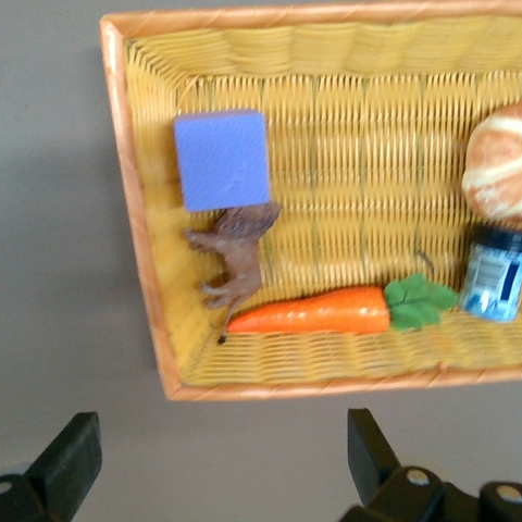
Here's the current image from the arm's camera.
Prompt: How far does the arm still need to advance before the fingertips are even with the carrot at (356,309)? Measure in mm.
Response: 200 mm

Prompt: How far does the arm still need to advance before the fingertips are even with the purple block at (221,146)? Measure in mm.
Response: 132 mm

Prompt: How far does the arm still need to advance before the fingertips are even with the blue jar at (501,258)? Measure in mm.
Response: 183 mm

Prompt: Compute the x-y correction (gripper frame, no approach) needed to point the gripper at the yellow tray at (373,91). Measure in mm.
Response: 109 mm to the right, 176 mm up

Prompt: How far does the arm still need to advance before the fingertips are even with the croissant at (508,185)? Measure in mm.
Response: 167 mm

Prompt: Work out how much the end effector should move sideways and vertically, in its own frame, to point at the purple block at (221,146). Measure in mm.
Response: 9 mm to the left, 123 mm up

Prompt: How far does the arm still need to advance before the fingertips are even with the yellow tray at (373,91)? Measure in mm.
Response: 193 mm

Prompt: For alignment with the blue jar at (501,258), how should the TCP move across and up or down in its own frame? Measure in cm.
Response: 21.6 cm to the right, 4.2 cm up

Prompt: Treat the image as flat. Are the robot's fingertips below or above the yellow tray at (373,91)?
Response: below

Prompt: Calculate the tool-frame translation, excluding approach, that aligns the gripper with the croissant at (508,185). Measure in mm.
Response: 208 mm to the right, 100 mm up

